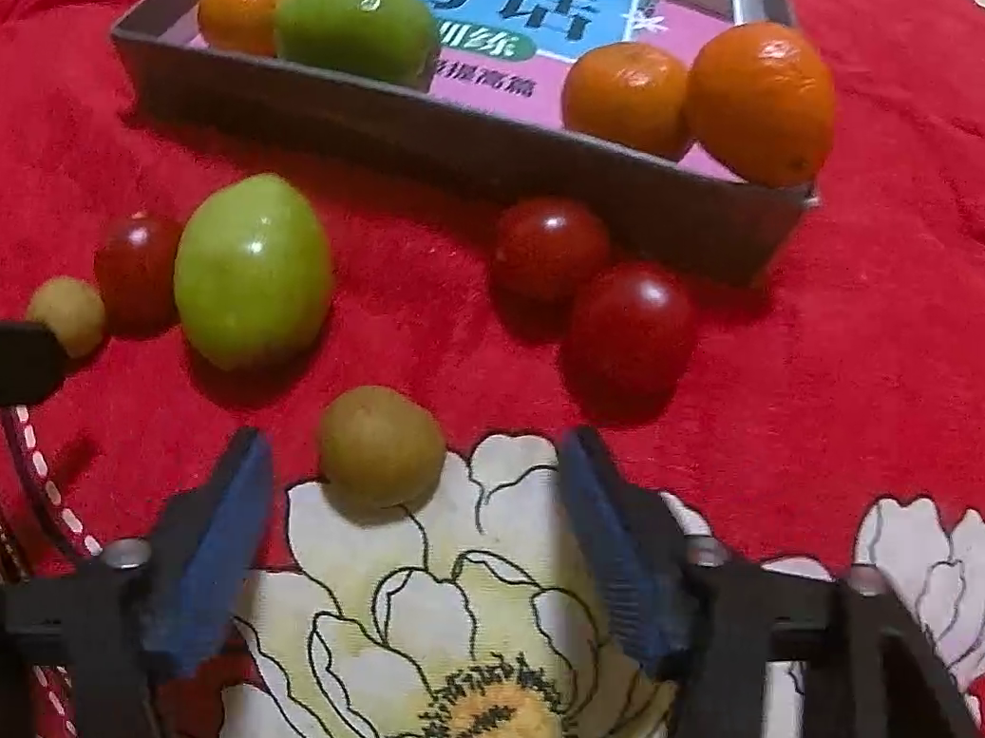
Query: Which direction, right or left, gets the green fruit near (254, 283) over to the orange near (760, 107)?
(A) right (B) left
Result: (A) right
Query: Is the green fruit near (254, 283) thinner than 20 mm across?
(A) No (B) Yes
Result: (A) No
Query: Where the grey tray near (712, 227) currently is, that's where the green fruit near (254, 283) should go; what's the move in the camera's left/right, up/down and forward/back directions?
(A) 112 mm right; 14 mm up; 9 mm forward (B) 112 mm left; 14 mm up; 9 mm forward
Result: (A) 112 mm right; 14 mm up; 9 mm forward
